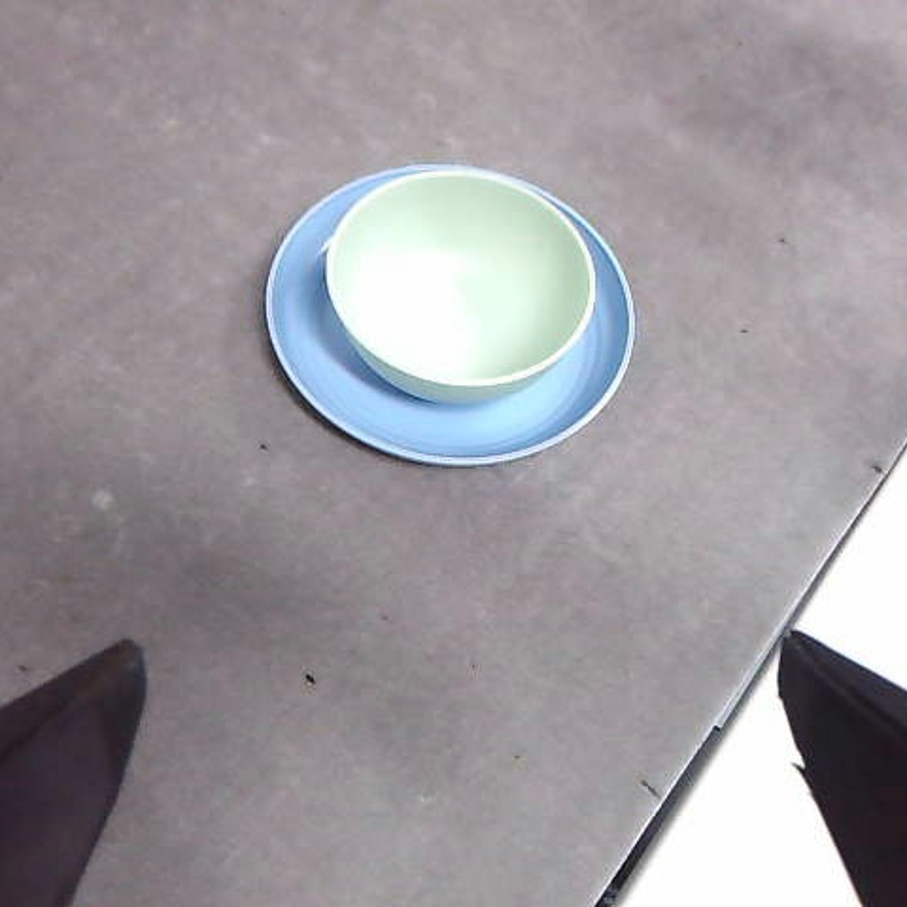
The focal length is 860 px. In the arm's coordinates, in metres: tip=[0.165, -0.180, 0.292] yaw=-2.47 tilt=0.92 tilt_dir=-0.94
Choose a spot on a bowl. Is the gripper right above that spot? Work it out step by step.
Bowl: at (463, 282)
Going straight down, the gripper lands at: (434, 879)
Offset right in the image ≈ 0.012 m
Offset up in the image ≈ 0.306 m
Image right, in the arm's axes = (cos(yaw), sin(yaw)) = (cos(-2.47), sin(-2.47)) = (-0.783, -0.622)
Image up, in the arm's axes = (-sin(yaw), cos(yaw)) = (0.622, -0.783)
Move = offset right · image right + offset up · image up = 0.012 · (-0.783, -0.622) + 0.306 · (0.622, -0.783) = (0.181, -0.247) m
Target = tip + move = (0.165, -0.180) + (0.181, -0.247) = (0.346, -0.427) m
Distance to move = √(0.181² + (-0.247)²) = 0.306 m
Lined up (within 0.02 m)? 0.306 ≥ 0.02, so no
